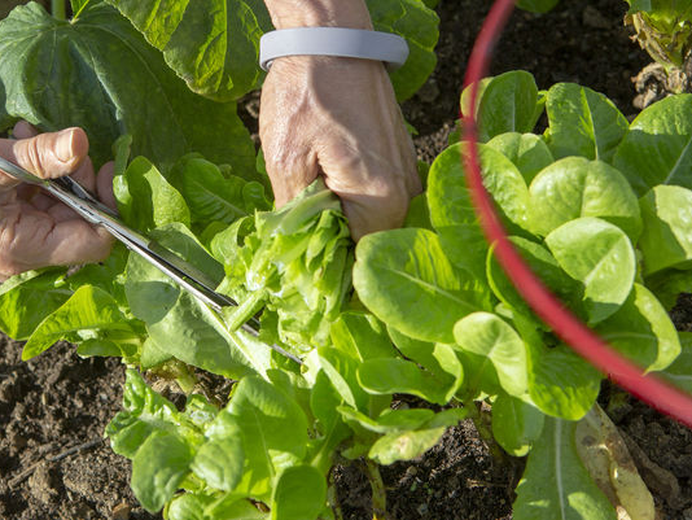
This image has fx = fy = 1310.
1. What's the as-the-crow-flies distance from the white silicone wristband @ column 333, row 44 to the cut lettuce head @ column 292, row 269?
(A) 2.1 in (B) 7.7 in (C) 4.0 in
C
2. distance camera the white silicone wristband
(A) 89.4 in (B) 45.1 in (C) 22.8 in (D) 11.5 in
C
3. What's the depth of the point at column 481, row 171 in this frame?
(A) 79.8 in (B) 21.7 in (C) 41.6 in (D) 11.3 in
B
